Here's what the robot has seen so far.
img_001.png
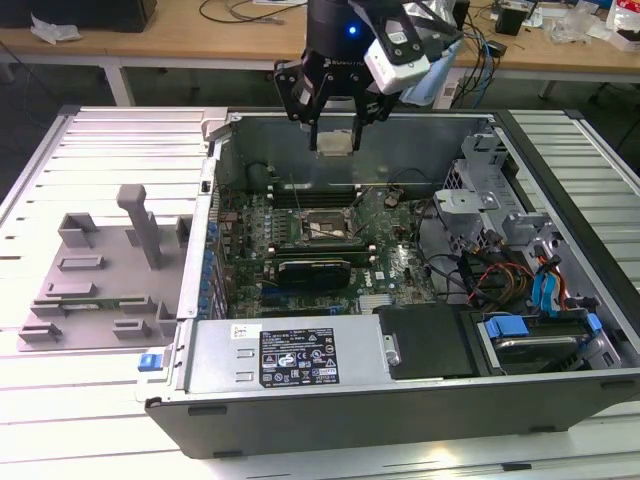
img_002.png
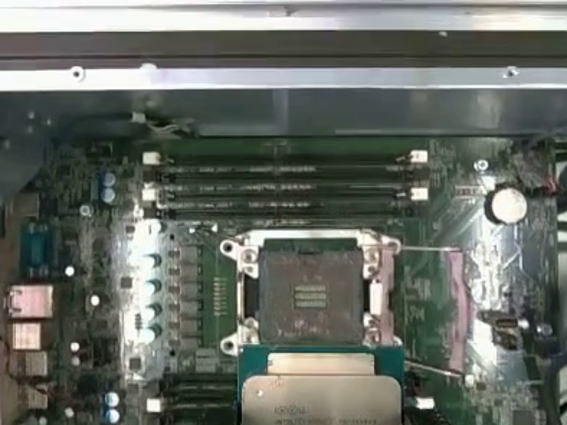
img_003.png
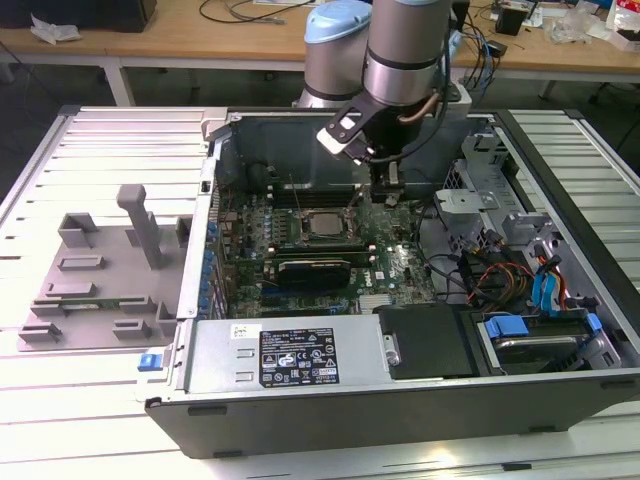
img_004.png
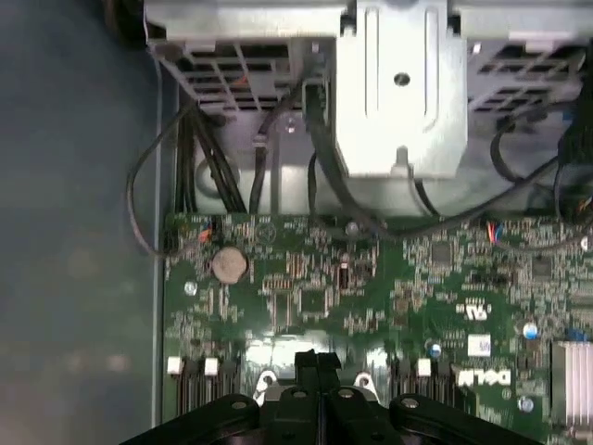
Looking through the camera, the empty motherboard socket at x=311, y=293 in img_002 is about 13 inches away.
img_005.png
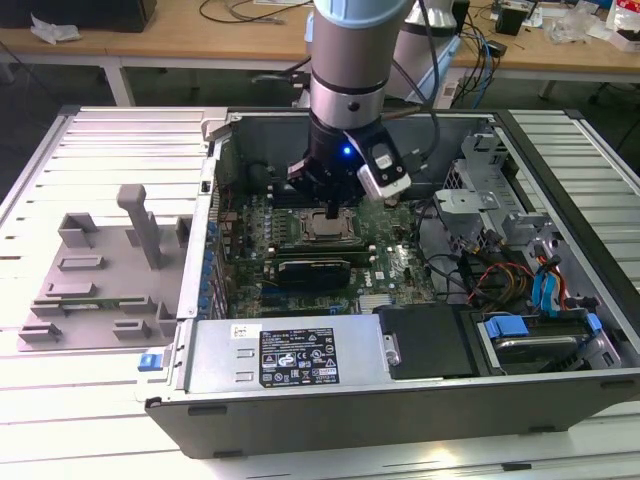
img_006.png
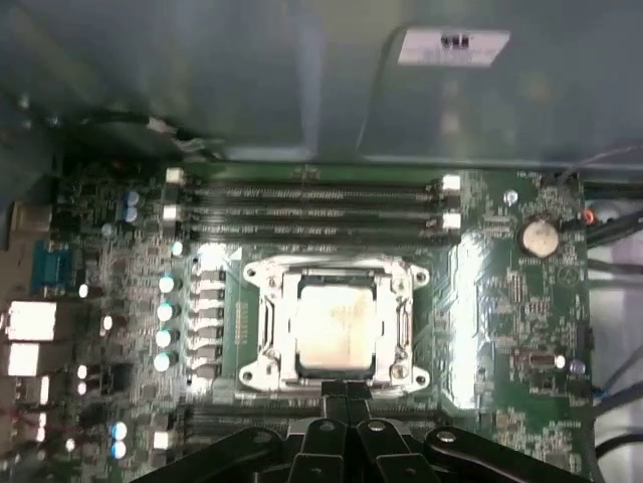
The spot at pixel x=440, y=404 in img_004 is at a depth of 4 inches.
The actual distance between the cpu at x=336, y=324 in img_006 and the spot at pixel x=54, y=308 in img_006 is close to 6 inches.
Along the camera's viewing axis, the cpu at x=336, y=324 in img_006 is 8 inches out.
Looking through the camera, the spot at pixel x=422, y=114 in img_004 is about 5 inches away.
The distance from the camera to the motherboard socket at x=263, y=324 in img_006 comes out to 9 inches.
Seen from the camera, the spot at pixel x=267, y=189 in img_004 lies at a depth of 9 inches.
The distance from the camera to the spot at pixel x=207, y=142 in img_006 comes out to 8 inches.
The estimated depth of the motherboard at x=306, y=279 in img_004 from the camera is 9 inches.
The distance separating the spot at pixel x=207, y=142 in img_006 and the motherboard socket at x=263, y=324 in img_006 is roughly 4 inches.
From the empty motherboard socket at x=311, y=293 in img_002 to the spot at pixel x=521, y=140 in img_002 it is 6 inches.
